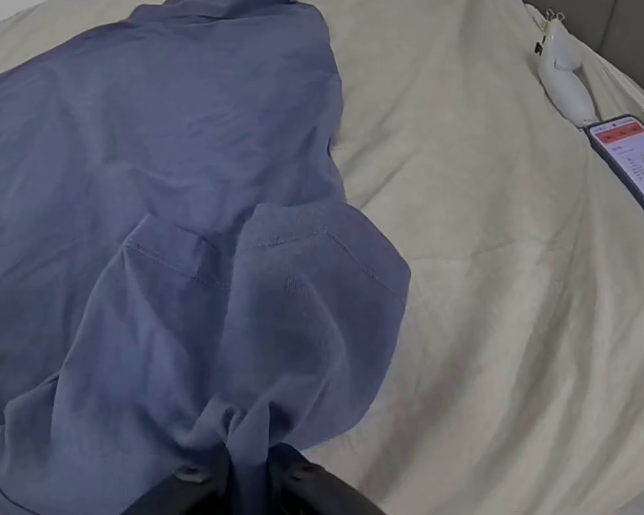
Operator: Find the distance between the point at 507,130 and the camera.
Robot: approx. 253 millimetres
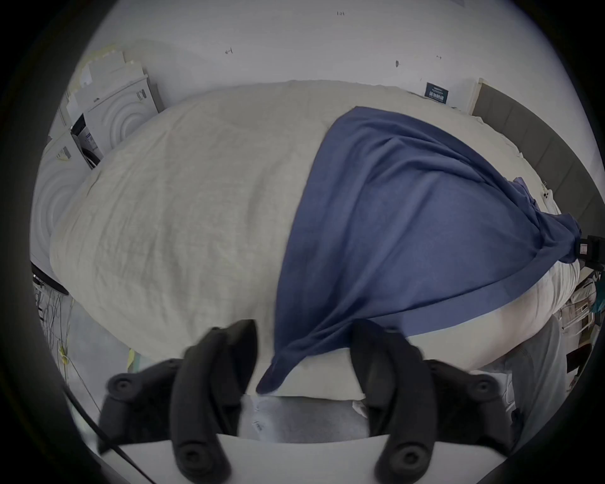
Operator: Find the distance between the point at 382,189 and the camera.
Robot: approx. 184 millimetres
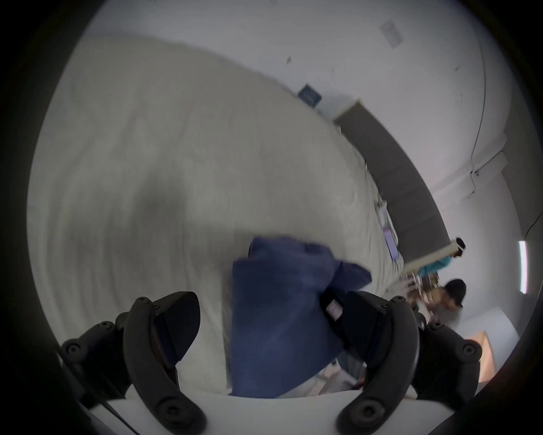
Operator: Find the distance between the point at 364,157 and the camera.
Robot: approx. 829 millimetres
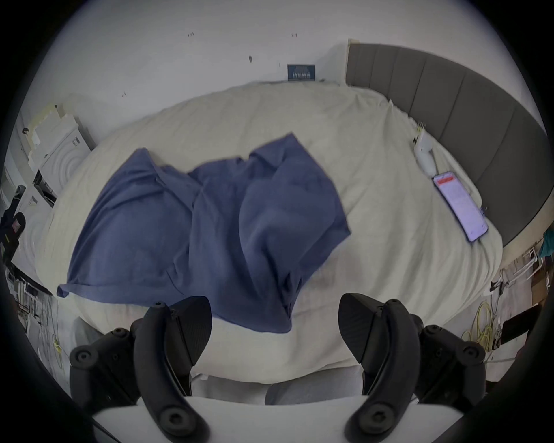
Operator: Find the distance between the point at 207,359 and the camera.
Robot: approx. 129 millimetres
